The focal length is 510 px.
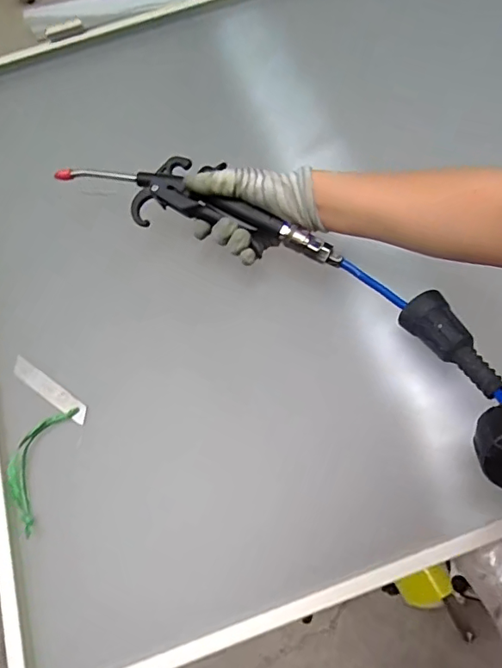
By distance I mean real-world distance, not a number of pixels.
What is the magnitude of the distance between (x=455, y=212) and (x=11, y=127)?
62.0cm

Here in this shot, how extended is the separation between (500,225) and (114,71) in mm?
599

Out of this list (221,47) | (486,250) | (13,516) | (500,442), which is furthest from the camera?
(221,47)

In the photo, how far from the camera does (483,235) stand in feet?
1.31

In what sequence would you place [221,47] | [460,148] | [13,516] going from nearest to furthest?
[13,516] < [460,148] < [221,47]

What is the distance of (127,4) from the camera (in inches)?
75.74

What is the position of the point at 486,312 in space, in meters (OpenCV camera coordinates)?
(0.245, -0.022, 0.526)

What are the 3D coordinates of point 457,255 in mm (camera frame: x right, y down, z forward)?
(176, -67, 431)

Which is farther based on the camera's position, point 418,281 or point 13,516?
point 418,281

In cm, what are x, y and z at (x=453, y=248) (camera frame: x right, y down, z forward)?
(17.1, -7.3, 42.7)

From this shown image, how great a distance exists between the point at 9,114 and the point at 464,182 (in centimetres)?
62.7

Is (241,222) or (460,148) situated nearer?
(241,222)

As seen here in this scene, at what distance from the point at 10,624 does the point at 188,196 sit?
41.0 centimetres

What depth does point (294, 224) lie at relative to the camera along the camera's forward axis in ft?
1.64

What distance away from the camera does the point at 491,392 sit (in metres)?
0.43

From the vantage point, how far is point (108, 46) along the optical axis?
0.71 meters

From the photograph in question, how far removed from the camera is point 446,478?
19.39 inches

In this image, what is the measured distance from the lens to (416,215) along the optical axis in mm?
431

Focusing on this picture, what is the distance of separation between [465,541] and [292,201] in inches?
13.09

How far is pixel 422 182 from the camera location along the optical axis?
42.4 cm

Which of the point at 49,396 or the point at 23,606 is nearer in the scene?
the point at 23,606

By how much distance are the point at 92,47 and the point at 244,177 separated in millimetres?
401

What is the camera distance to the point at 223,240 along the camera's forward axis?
0.51 meters
